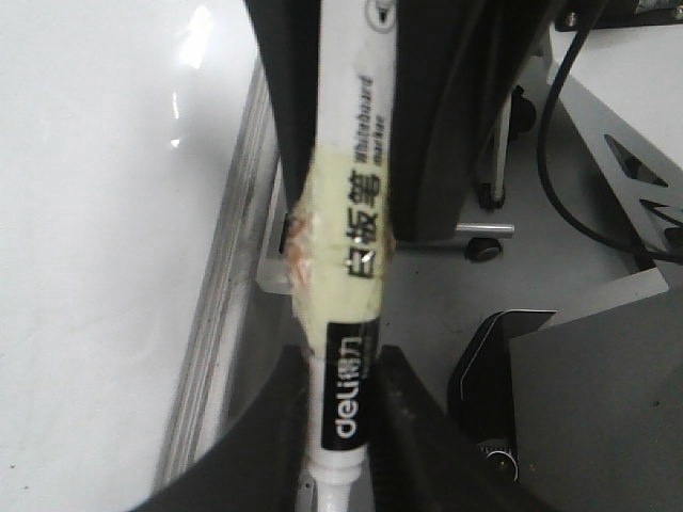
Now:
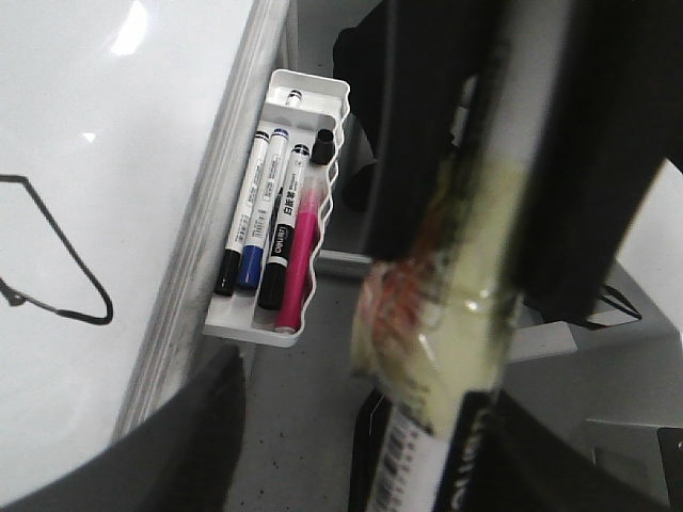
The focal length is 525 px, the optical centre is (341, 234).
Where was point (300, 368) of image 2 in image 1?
[385, 339]
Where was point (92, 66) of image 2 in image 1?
[135, 36]
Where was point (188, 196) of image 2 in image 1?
[233, 147]
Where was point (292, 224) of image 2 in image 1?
hidden
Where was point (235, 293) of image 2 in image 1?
hidden
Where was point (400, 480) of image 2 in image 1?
moved
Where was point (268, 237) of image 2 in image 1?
hidden
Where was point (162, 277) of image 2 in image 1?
[216, 221]
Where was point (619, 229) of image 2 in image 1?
moved
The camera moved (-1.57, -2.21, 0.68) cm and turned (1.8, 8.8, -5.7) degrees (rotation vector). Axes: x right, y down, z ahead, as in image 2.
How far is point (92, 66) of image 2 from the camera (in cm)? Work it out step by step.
In image 1: (135, 36)
Lens distortion: small
Without the rotation = (135, 36) rotated by (-1.8, -8.8, 5.7) degrees = (61, 16)
Disparity in y = 16 - 66 = -50 px
Pixels from centre = 16 - 234 = -218 px
Depth = (focal length × move down - pixels from centre × move ahead) / disparity = (525 × (-2.21) - (-218) × 0.68) / (-50) = (-1160.25 - (-148.24)) / (-50) = -1012.01 / (-50) = 20.2 cm
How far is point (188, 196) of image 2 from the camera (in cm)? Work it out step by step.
In image 1: (233, 147)
Lens distortion: small
Without the rotation = (233, 147) rotated by (-1.8, -8.8, 5.7) degrees = (155, 146)
Disparity in y = 146 - 196 = -50 px
Pixels from centre = 146 - 234 = -88 px
Depth = (focal length × move down - pixels from centre × move ahead) / disparity = (525 × (-2.21) - (-88) × 0.68) / (-50) = (-1160.25 - (-59.84)) / (-50) = -1100.41 / (-50) = 22.0 cm
